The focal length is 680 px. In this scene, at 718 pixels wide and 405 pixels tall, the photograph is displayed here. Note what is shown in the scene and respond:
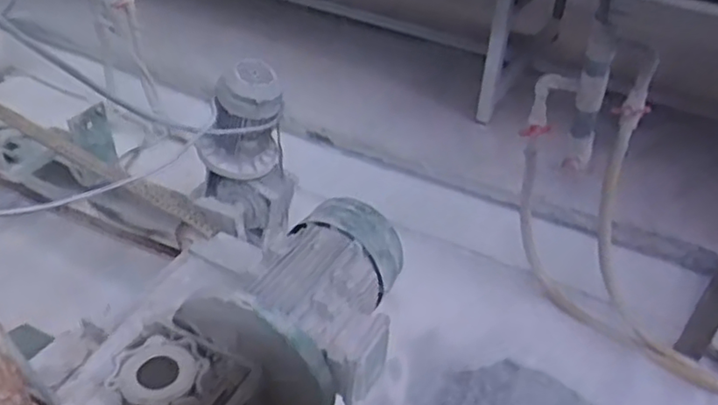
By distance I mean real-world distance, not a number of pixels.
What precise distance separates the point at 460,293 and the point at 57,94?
67.65 inches

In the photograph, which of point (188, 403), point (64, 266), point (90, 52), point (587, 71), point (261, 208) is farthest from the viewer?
point (90, 52)

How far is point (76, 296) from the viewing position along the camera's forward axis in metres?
1.815

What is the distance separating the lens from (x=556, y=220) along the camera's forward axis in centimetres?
187.7

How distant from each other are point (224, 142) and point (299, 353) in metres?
0.956

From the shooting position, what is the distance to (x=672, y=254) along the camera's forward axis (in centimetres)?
198.1

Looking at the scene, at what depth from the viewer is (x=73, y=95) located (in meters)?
2.486

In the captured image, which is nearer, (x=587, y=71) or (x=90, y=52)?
(x=587, y=71)

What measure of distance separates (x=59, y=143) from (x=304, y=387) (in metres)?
1.217

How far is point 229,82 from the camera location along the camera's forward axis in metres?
1.445

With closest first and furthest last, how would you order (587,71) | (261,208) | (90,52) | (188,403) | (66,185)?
(188,403) → (587,71) → (261,208) → (66,185) → (90,52)

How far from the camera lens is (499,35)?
2.027 m

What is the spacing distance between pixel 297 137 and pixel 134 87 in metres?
0.585

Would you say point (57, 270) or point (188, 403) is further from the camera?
point (57, 270)

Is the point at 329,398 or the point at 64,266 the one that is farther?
the point at 64,266

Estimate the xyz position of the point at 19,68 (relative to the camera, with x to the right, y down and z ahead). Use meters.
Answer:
(-1.259, -0.496, 2.515)

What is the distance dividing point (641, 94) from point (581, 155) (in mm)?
260

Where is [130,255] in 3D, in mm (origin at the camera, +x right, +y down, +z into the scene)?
(-597, 138, 1767)

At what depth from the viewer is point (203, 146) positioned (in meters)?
1.555

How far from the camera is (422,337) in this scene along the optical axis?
179.5 centimetres

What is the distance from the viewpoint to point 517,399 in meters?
1.590

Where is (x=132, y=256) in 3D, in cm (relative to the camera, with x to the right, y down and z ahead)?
(-59.0, 14.0, 176.6)

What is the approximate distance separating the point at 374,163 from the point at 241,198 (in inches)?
30.15
